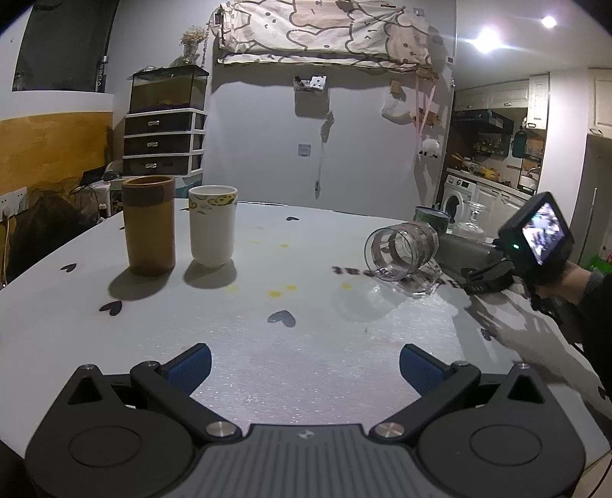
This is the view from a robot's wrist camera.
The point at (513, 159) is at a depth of 221 cm.
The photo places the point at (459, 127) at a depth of 274 cm.
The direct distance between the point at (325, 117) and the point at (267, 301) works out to 108 cm.
